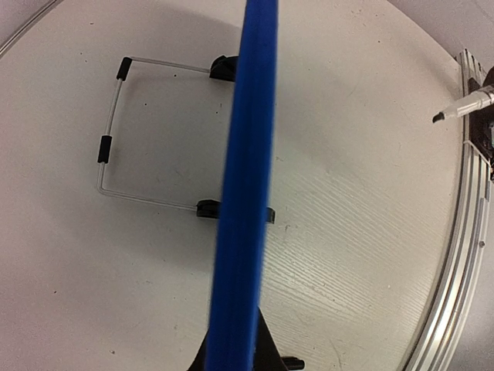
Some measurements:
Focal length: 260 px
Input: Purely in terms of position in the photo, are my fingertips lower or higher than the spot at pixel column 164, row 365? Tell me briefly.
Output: The fingertips are higher in the photo.
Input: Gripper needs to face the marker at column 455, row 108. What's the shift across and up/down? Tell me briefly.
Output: 11.0cm right and 7.8cm up.
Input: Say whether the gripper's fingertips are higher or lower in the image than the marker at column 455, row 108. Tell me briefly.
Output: In the image, the gripper's fingertips appear lower than the marker at column 455, row 108.
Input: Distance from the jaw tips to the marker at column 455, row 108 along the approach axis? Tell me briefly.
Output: Approx. 4.4cm.
